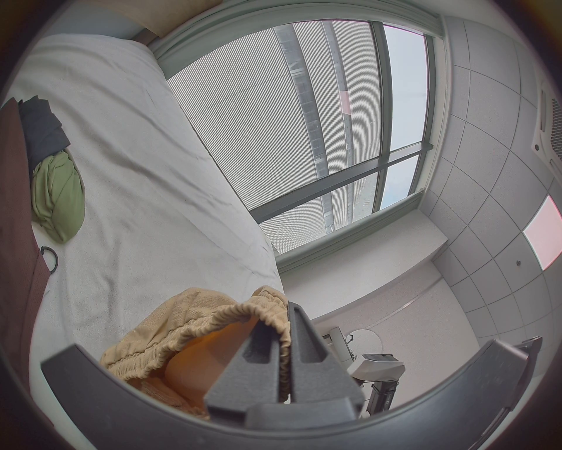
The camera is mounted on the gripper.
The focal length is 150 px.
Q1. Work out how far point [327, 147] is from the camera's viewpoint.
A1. That's 1.29 metres.

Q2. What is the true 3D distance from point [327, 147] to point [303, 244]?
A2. Around 1.23 metres, point to point.

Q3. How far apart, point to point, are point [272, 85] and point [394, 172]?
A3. My estimate is 1.83 metres.

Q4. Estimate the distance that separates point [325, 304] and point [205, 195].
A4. That's roughly 1.94 metres.

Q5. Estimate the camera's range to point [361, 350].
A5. Estimated at 1.84 metres.

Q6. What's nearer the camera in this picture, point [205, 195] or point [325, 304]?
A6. Point [205, 195] is nearer the lens.

